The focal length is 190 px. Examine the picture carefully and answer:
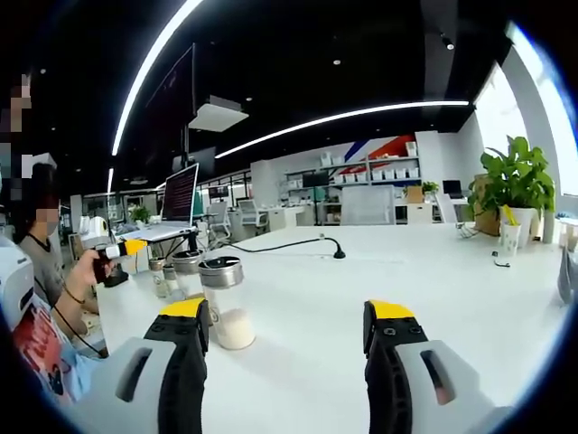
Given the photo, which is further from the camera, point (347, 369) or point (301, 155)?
point (301, 155)

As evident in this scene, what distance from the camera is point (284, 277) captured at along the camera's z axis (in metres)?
0.458

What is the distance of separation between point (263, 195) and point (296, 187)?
105.1cm

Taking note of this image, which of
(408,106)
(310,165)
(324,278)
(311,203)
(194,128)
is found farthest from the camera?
(310,165)

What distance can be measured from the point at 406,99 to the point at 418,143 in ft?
4.845

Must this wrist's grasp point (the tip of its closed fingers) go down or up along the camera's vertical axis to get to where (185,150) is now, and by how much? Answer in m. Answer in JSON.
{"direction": "up", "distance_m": 0.364}

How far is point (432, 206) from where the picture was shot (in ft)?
7.070

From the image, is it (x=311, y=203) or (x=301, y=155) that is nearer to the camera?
(x=311, y=203)

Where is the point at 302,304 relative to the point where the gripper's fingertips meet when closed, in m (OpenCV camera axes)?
(0.017, 0.104, 0.191)

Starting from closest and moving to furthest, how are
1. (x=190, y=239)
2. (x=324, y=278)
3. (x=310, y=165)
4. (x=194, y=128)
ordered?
(x=324, y=278), (x=190, y=239), (x=194, y=128), (x=310, y=165)

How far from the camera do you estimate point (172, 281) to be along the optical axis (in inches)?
11.47

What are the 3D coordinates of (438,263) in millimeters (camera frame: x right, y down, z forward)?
(390, 122, 366)

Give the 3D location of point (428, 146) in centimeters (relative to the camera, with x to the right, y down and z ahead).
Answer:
(358.7, -178.6, 361.5)

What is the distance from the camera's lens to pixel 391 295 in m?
0.293

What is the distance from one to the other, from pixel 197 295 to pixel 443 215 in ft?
5.545

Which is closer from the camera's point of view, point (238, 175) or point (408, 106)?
point (408, 106)

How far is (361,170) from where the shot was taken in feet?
15.636

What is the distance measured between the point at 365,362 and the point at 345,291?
7.51 inches

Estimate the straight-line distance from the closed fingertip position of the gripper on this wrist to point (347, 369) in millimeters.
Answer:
129

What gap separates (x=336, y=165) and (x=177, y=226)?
494.2 cm

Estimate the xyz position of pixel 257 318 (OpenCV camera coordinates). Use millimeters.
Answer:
(-49, 169, 279)

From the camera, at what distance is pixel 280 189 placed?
6.033 meters

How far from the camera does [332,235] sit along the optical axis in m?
0.895

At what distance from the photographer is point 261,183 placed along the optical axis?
5778 mm

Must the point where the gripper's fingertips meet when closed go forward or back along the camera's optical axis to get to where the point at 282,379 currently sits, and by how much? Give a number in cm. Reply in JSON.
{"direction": "forward", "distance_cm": 2.2}

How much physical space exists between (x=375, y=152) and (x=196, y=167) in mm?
4998

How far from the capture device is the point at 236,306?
8.01 inches
